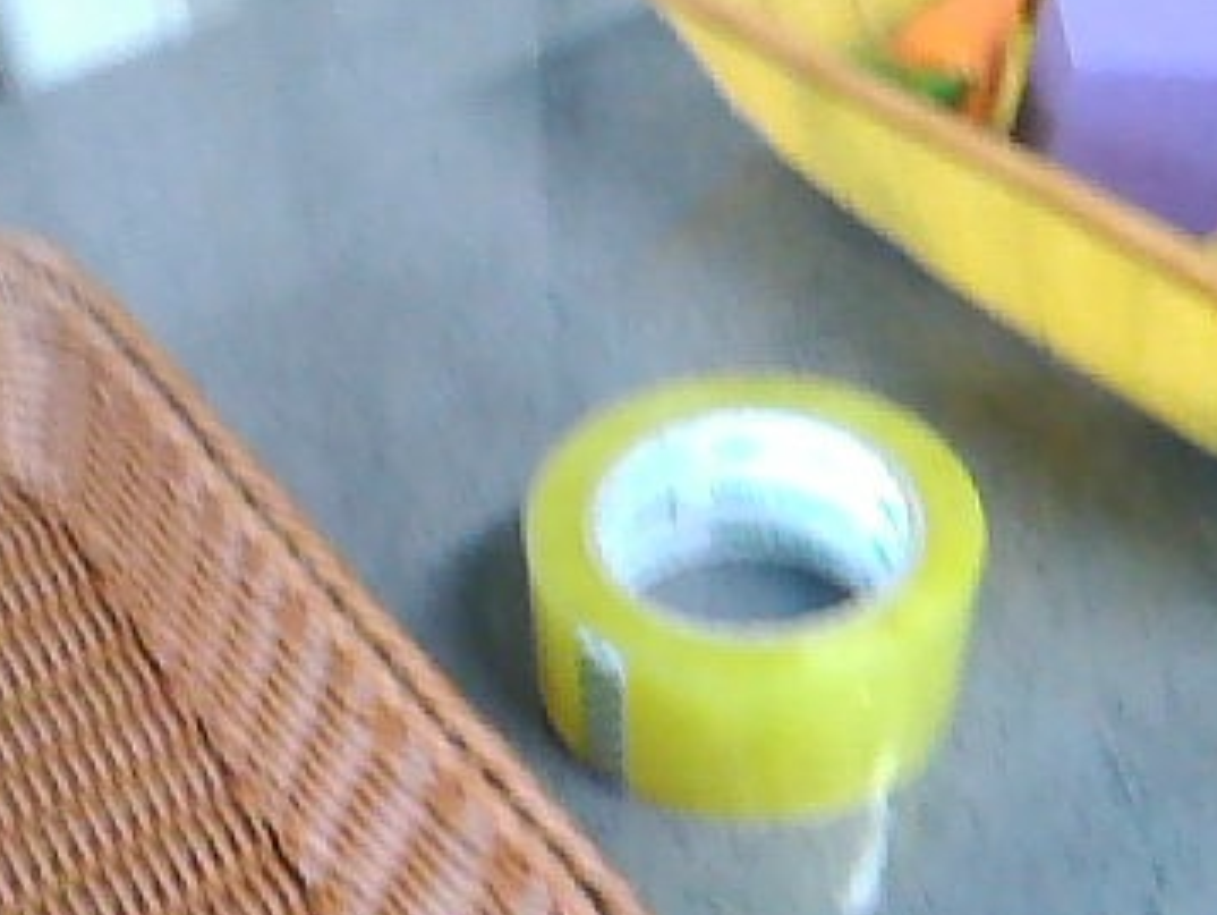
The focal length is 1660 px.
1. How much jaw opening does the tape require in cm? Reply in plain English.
The span of the tape from edge to edge is 10.5 cm.
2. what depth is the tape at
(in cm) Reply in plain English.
The tape has a depth from the camera of 37.9 cm.
